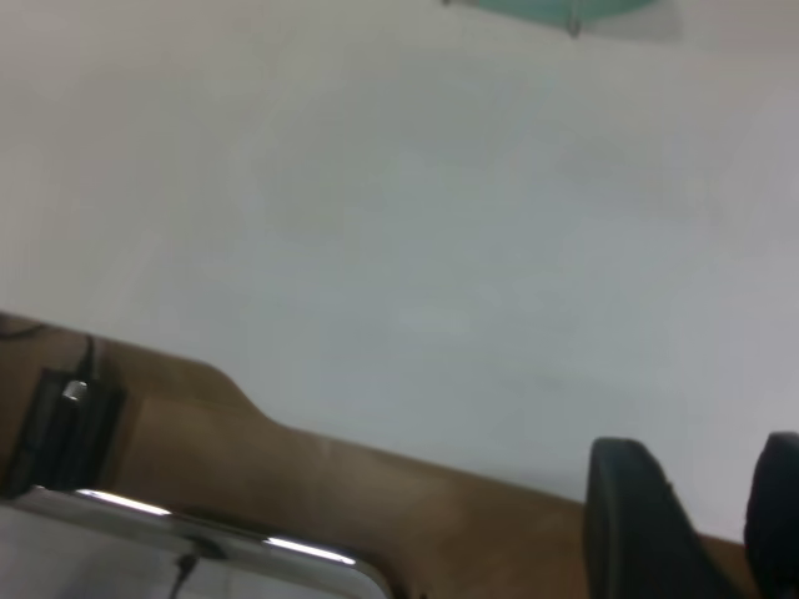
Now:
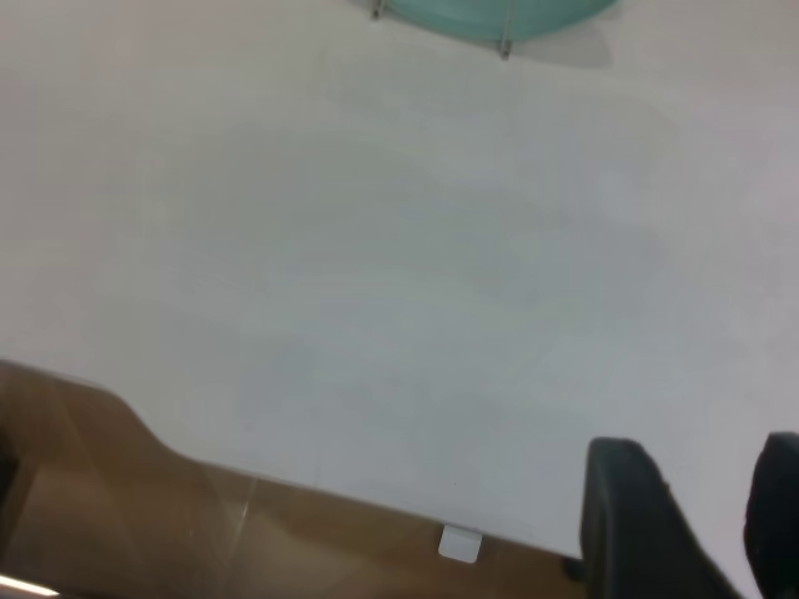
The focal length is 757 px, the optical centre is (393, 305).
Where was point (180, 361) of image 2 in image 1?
[273, 341]
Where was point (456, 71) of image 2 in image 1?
[526, 53]
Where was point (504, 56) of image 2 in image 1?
[574, 35]
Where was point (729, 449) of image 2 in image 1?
[784, 425]
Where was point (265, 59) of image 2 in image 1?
[342, 49]
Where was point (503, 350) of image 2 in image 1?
[567, 330]
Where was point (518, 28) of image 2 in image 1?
[589, 4]
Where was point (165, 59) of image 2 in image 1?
[249, 53]
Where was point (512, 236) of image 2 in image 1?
[578, 219]
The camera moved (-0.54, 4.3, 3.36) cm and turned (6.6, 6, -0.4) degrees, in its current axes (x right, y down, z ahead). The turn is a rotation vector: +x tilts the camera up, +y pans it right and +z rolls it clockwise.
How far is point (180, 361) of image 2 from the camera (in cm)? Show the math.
In image 1: (273, 341)
Lens distortion: small
Without the rotation = (273, 341) rotated by (-6.6, -6, 0.4) degrees = (187, 430)
Shift in y = 430 − 361 = 69 px
Pixels from centre = 430 − 305 = 125 px
Depth = (focal length × move down − pixels from centre × move ahead) / shift = (757 × 4.3 − 125 × 3.36) / 69 = (3255.1 − 420) / 69 = 2835.1 / 69 = 41.1 cm
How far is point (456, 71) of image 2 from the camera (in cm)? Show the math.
In image 1: (526, 53)
Lens distortion: small
Without the rotation = (526, 53) rotated by (-6.6, -6, 0.4) degrees = (444, 150)
Shift in y = 150 − 71 = 79 px
Pixels from centre = 150 − 305 = -155 px
Depth = (focal length × move down − pixels from centre × move ahead) / shift = (757 × 4.3 − (-155) × 3.36) / 79 = (3255.1 − (-520.8)) / 79 = 3775.9 / 79 = 47.8 cm
